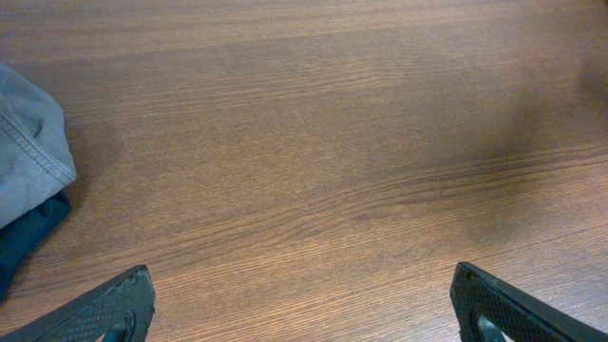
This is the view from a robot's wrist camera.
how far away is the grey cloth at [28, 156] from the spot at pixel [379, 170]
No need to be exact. 32 cm
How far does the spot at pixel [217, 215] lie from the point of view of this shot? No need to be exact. 30 cm
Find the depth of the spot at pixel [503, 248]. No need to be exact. 32 cm
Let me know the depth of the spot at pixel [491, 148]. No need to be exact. 38 cm
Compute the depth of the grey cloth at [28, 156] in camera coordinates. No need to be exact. 25 cm
